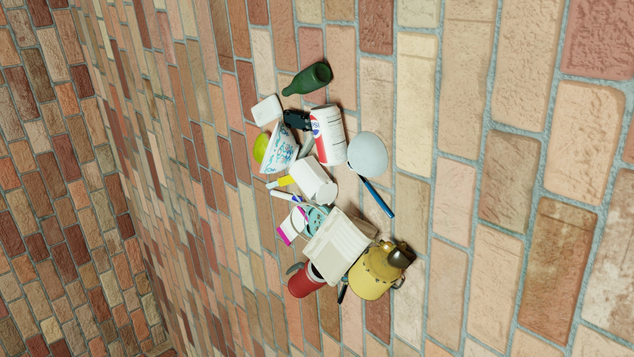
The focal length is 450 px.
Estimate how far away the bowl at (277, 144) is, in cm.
120.0
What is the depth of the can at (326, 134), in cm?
104.5
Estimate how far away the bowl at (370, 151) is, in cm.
100.3
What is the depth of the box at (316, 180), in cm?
114.9
